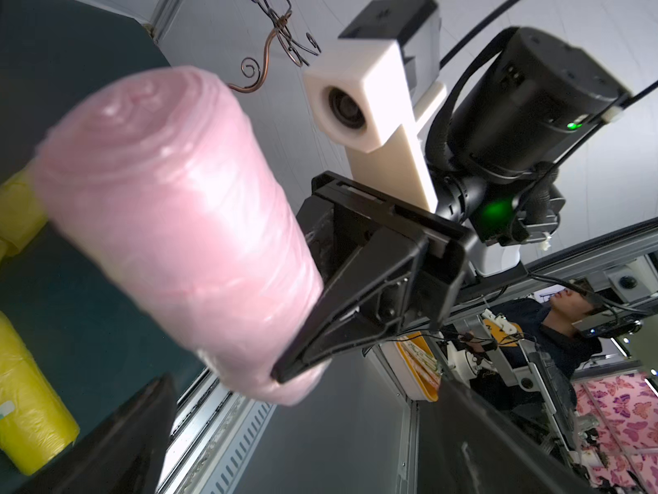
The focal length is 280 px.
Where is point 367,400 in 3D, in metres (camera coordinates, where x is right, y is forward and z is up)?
(0.096, 0.744, -0.374)

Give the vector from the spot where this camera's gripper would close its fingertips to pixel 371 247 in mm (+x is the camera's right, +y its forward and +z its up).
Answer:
(29, 45, 48)

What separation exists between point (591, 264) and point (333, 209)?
654 millimetres

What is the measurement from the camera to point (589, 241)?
593 millimetres

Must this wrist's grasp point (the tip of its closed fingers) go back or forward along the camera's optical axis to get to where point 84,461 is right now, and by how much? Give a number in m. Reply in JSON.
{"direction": "back", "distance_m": 0.041}

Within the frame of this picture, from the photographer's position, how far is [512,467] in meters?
0.07

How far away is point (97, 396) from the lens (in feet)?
1.03

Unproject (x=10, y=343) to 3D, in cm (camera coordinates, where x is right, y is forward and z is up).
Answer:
(-30.8, 24.4, -8.7)

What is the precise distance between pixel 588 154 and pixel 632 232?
0.16 m

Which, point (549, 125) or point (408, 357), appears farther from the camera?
point (408, 357)

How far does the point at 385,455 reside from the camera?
0.70 meters

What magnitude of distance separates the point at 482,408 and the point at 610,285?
28.08 inches

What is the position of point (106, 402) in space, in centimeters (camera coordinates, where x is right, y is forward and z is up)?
(-27.1, 31.8, -17.6)

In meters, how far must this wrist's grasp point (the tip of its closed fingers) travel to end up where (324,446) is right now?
0.57

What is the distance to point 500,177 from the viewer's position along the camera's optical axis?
0.19 metres

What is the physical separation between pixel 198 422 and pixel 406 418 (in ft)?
2.19

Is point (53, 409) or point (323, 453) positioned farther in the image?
point (323, 453)

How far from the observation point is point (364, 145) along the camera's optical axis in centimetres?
11.6

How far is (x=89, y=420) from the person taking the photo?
0.30 m

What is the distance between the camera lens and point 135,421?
0.07m

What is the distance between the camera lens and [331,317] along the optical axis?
0.411 feet

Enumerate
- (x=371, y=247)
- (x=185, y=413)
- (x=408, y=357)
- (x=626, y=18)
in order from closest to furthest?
(x=371, y=247) < (x=185, y=413) < (x=626, y=18) < (x=408, y=357)

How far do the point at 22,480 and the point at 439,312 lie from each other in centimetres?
40.6

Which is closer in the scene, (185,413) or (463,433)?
(463,433)

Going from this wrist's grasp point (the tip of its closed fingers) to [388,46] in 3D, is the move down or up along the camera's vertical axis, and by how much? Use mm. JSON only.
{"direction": "up", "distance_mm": 113}

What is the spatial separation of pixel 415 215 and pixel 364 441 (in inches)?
26.59

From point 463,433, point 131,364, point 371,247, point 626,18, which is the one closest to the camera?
point 463,433
